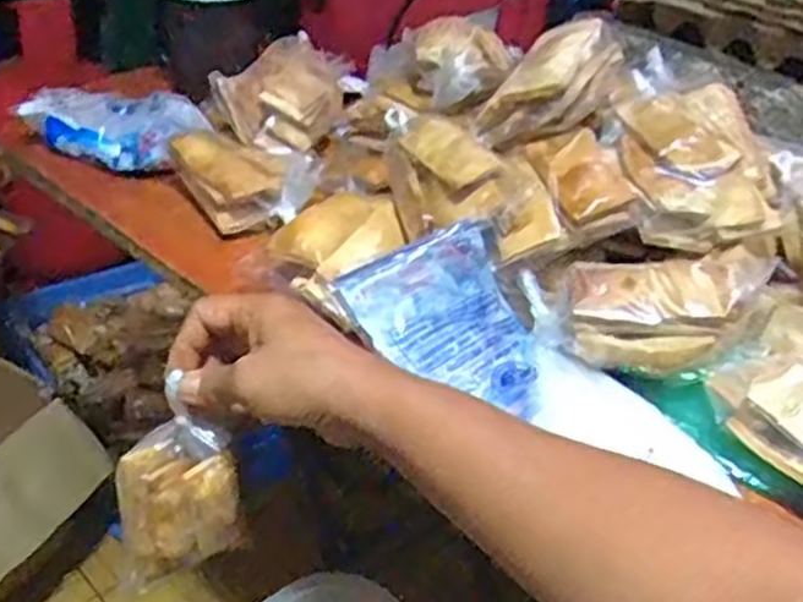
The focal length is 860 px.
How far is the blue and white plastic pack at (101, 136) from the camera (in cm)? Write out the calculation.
Edges: (17, 116), (210, 123)
True span ≈ 15.4 cm
Span in the image = √((210 - 17)² + (123 - 116)²) = 193 px
Depth = focal length × true span / span in the image = 860 × 15.4 / 193 = 68.6 cm
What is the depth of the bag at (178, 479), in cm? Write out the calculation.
Edges: (170, 372), (192, 566)
True span ≈ 11.7 cm
Span in the image = √((192 - 170)² + (566 - 372)²) = 195 px
Depth = focal length × true span / span in the image = 860 × 11.7 / 195 = 51.6 cm
